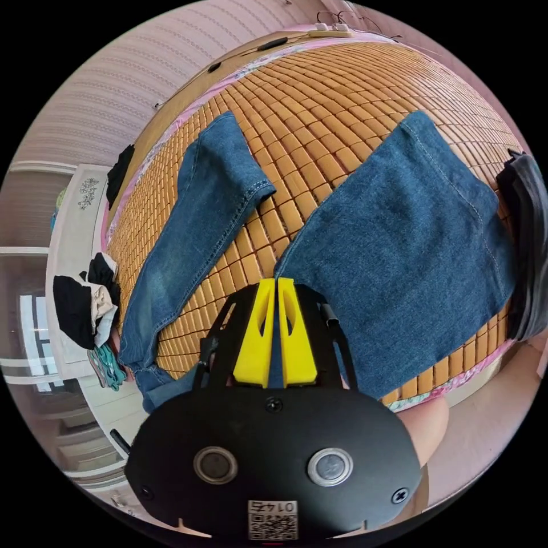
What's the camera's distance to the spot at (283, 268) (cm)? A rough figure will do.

17 cm

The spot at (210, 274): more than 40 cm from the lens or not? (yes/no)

no

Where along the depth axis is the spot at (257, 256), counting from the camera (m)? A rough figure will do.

0.20 m

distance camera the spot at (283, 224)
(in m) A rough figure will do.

0.18 m

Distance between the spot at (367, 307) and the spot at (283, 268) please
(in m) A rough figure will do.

0.10 m

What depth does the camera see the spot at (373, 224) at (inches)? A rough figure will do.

5 in

